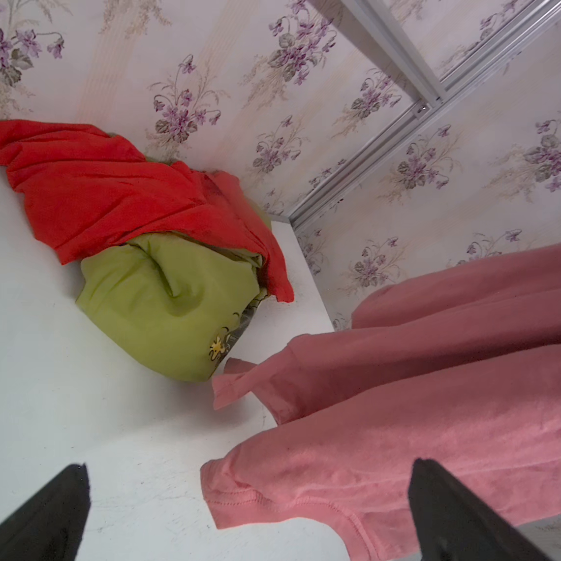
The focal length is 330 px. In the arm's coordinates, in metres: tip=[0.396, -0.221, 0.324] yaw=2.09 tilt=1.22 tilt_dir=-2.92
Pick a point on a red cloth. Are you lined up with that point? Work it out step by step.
Red cloth: pixel (103, 198)
Where the gripper would land if lowered straight down: (28, 537)
Gap right in the image ≈ -0.045 m, ignoring height (the point only appears right of the landing spot because of the viewpoint)
Gap up in the image ≈ 0.306 m
Image right, in the arm's axes = (cos(yaw), sin(yaw)) = (cos(2.09), sin(2.09)) = (-0.496, 0.868)
Image up, in the arm's axes = (-sin(yaw), cos(yaw)) = (-0.868, -0.496)
Move = gap right × image right + gap up × image up = -0.045 × (-0.496, 0.868) + 0.306 × (-0.868, -0.496) = (-0.243, -0.191) m
Goal = tip + move = (0.396, -0.221) + (-0.243, -0.191) = (0.153, -0.412) m
Distance to move = √((-0.243)² + (-0.191)²) = 0.309 m
Lined up (within 0.02 m)? 0.309 ≥ 0.02, so no
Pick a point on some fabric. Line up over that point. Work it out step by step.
Fabric: pixel (168, 294)
Where the gripper would land if lowered straight down: (28, 537)
Gap right in the image ≈ 0.052 m
Gap up in the image ≈ 0.216 m
Image right, in the arm's axes = (cos(yaw), sin(yaw)) = (cos(2.09), sin(2.09)) = (-0.496, 0.868)
Image up, in the arm's axes = (-sin(yaw), cos(yaw)) = (-0.868, -0.496)
Move = gap right × image right + gap up × image up = 0.052 × (-0.496, 0.868) + 0.216 × (-0.868, -0.496) = (-0.213, -0.062) m
Goal = tip + move = (0.396, -0.221) + (-0.213, -0.062) = (0.183, -0.283) m
Distance to move = √((-0.213)² + (-0.062)²) = 0.222 m
Lined up before moving (within 0.02 m)? 0.222 ≥ 0.02, so no
